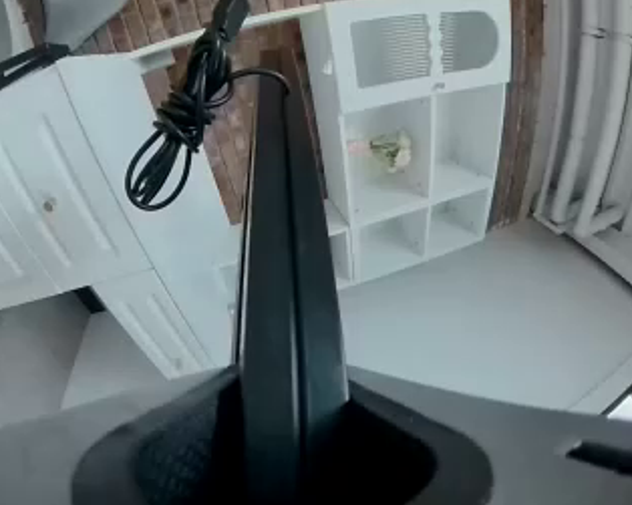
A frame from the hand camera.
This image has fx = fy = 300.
Q: Tell me how far it is between pixel (486,216) and pixel (355,123). I need it in metres. Round it. Digits only.
A: 0.73
Q: How much greater is the camera distance to pixel (528,202) than to pixel (369,11)? I need it in metres. Round it. Digits only.
A: 1.16
Q: Estimate the distance between the camera and pixel (486,216). I need it in metres. Round it. Digits only.
A: 1.29
Q: Need depth of pixel (119,304) from the camera. I need it in metres. Round it. Digits only.
A: 0.57
Q: Report the depth value at pixel (355,123). I need it in metres. Round it. Digits only.
A: 1.06
Q: Say the depth of pixel (355,109). I need it in metres. Round it. Digits only.
A: 0.83
Q: Checking: how far is pixel (131,264) from my camera right now? I need it in metres. Round it. Digits only.
A: 0.52
